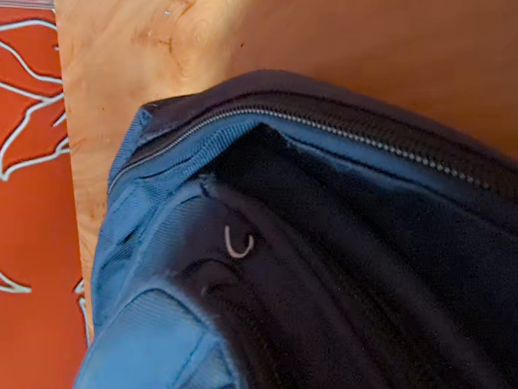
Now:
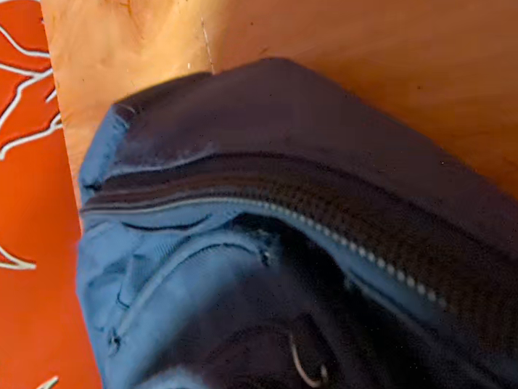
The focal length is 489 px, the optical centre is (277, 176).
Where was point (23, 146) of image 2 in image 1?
[27, 169]
